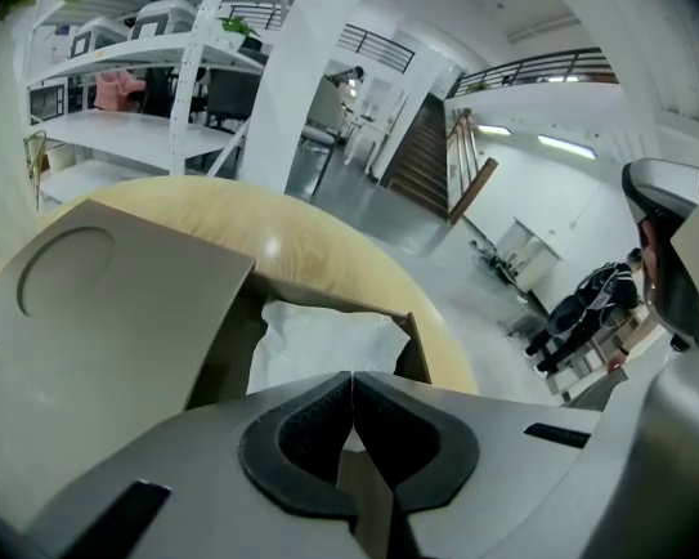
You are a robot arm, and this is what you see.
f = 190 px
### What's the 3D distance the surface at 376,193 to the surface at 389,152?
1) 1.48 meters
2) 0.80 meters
2

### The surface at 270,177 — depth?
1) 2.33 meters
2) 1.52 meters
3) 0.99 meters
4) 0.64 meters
3

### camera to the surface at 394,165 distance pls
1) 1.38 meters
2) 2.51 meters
2

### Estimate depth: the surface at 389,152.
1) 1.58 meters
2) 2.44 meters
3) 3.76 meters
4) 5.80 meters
2

